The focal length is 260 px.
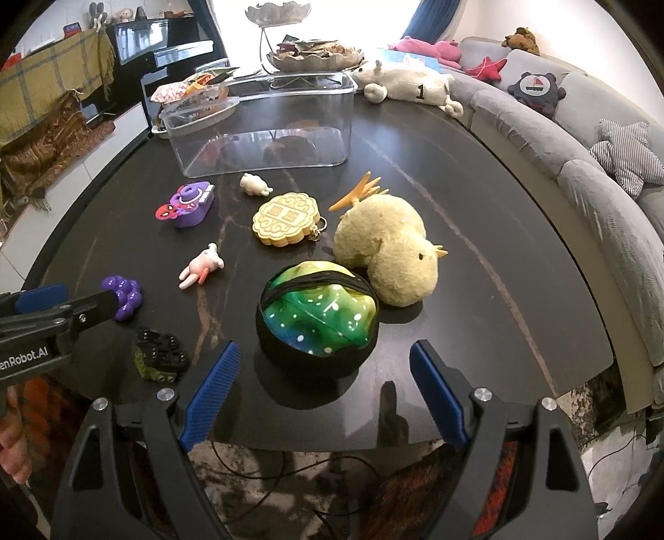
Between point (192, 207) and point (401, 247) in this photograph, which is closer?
point (401, 247)

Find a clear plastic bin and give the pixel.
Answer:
(266,125)

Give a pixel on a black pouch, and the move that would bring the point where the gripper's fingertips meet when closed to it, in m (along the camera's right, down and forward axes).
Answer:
(318, 312), offset (-0.004, -0.019, -0.026)

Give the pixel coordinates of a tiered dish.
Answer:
(316,58)

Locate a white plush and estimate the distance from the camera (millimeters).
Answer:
(409,85), 468 millimeters

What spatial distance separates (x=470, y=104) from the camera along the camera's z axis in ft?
3.20

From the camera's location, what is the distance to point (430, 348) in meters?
0.10

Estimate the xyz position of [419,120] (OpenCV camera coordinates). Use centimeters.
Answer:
(18.6, -29.5, 41.4)

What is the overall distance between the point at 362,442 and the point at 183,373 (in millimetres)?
118

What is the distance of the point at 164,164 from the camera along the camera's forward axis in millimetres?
323

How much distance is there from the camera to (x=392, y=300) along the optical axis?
0.505 feet

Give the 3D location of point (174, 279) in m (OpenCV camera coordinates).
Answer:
(-0.125, 0.007, 0.185)

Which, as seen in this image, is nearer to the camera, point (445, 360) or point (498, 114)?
point (445, 360)

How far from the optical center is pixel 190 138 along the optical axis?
238 millimetres

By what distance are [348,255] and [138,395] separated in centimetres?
18.0

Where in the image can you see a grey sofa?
(581, 146)

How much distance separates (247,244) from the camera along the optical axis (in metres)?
0.21

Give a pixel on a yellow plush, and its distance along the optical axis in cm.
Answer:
(390, 249), 14.7 cm

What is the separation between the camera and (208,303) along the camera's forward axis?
17.2 cm

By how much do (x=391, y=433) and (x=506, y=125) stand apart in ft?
3.85

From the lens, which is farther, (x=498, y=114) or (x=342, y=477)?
(x=498, y=114)

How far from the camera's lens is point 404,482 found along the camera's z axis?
186 mm

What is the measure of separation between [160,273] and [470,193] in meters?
0.34
